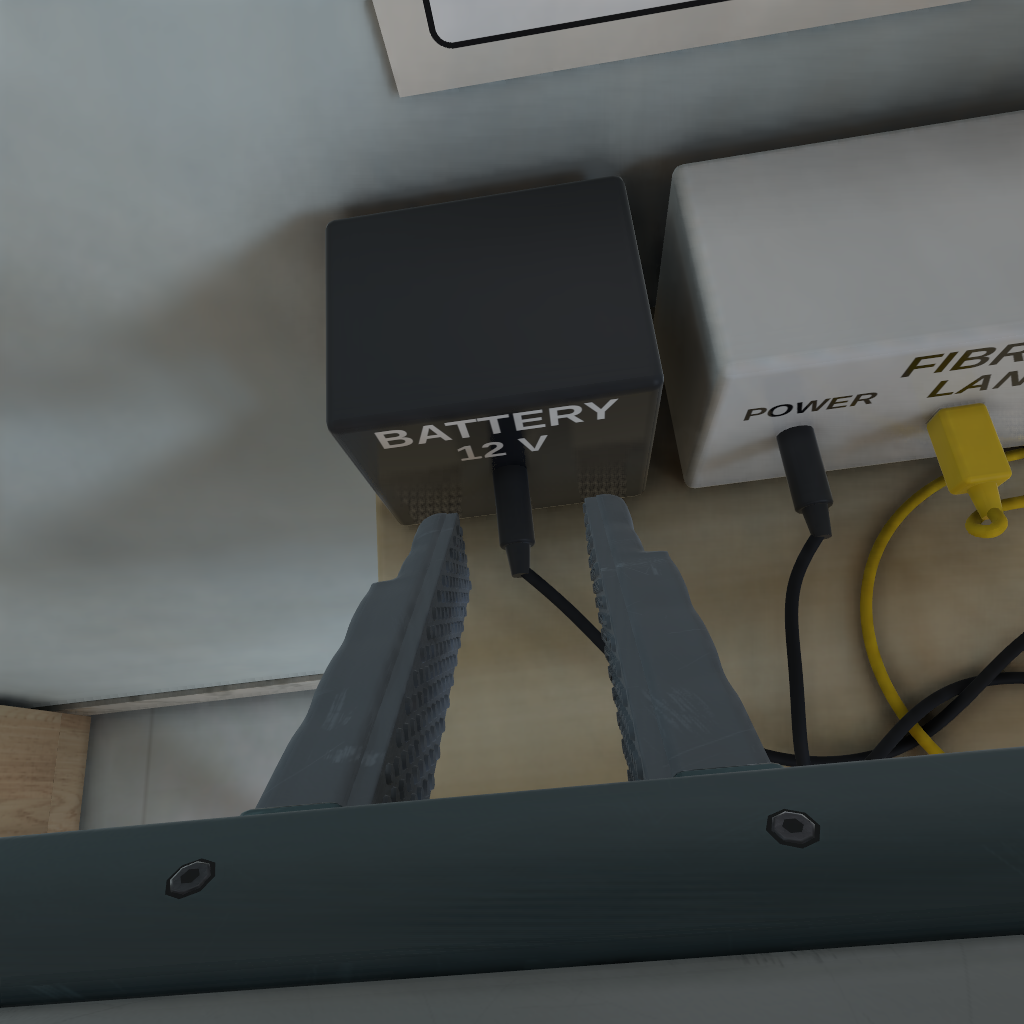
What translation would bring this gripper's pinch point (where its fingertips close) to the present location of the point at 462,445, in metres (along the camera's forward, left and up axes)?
(0.017, 0.020, 0.030)

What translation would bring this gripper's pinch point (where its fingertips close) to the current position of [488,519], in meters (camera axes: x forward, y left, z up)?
(0.079, 0.013, 0.006)

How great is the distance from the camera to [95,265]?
261 millimetres

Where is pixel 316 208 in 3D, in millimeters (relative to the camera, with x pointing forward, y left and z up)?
(246, 67, 104)

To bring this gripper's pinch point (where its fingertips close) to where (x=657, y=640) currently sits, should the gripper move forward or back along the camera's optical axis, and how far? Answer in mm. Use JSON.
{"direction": "back", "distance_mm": 86}

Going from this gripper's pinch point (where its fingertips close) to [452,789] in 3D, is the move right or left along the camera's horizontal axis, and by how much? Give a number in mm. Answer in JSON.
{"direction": "left", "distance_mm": 25}

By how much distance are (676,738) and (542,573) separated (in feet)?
0.592

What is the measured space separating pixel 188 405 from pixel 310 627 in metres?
0.494

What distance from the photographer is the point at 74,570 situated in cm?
56.0

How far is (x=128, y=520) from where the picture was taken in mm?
479

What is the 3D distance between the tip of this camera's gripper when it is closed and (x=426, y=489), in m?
0.060

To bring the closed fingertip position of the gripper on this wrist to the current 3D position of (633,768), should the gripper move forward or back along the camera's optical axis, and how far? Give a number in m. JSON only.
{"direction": "back", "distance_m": 0.100}

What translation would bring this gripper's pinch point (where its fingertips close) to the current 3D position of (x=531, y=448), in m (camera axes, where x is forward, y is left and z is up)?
(0.024, -0.002, 0.030)

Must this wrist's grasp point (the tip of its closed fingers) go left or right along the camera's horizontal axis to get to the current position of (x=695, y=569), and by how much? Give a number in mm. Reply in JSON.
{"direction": "right", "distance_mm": 65}

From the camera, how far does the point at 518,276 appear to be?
220mm

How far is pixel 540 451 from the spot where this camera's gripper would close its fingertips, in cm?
4.0

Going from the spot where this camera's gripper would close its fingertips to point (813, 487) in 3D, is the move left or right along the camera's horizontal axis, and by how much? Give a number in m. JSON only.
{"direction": "right", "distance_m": 0.092}

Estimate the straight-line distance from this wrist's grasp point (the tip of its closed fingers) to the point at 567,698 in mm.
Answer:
80

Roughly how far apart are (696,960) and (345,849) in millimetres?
35

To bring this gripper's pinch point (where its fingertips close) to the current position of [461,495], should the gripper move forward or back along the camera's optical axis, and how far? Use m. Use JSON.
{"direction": "forward", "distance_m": 0.055}
